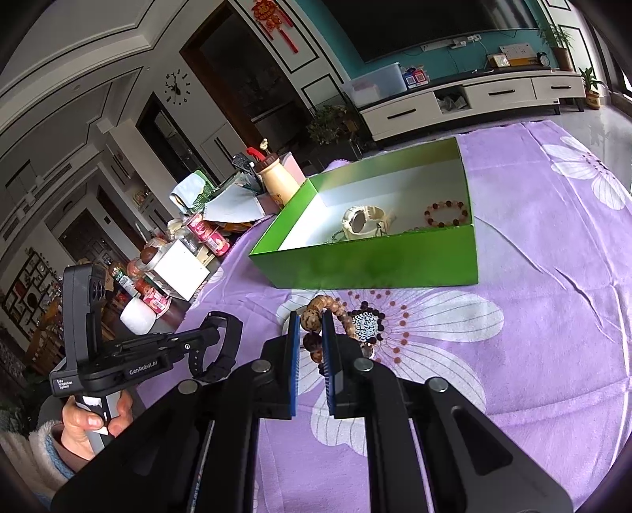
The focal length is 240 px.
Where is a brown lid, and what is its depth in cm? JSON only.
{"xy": [273, 157], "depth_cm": 50.3}
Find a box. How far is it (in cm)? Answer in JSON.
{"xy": [405, 180], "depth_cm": 36.1}
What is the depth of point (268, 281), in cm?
39.3
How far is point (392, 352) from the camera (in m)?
0.200
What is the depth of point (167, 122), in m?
2.939
